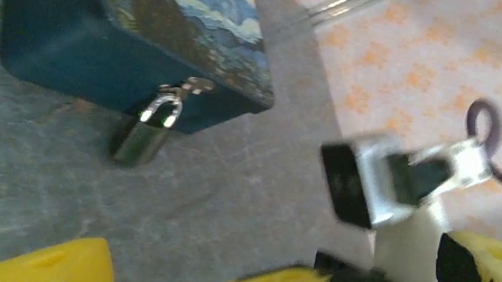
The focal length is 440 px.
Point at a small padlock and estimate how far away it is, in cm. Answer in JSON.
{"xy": [137, 144], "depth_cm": 27.0}
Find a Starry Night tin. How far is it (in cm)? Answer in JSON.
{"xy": [127, 5], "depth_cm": 21.0}
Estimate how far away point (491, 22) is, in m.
0.777
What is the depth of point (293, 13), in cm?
77.5
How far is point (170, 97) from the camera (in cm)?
27.0
